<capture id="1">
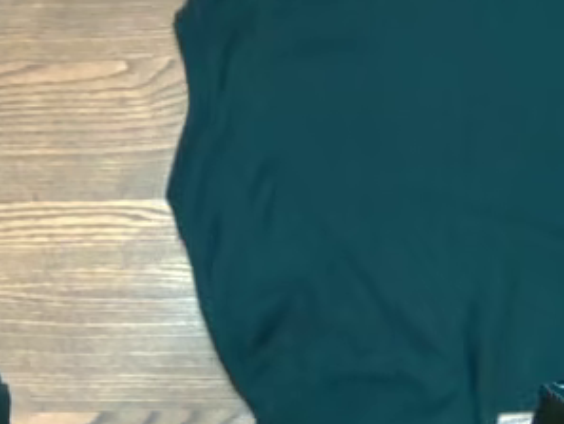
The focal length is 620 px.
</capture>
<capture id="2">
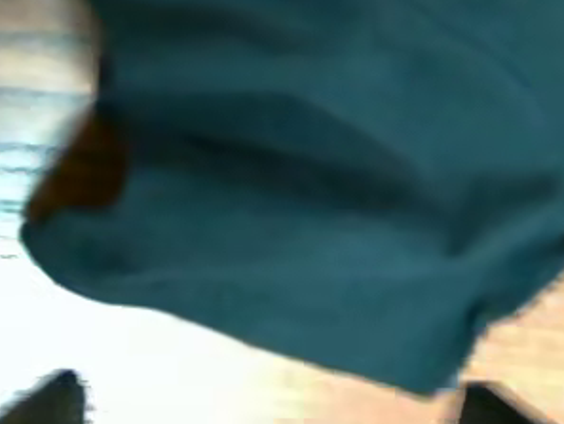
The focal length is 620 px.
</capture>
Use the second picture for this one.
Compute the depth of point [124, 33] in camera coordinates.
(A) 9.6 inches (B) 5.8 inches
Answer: B
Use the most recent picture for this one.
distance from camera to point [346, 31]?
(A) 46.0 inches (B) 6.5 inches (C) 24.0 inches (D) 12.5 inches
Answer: B
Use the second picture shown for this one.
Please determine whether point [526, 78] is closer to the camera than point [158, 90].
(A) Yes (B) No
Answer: B
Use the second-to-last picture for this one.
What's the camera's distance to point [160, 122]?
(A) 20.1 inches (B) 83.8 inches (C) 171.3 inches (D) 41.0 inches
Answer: A
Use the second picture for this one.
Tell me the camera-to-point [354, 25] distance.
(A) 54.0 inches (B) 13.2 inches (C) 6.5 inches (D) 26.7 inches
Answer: C
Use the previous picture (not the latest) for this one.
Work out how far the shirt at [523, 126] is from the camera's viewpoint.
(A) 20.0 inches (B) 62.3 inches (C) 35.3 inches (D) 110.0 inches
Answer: A
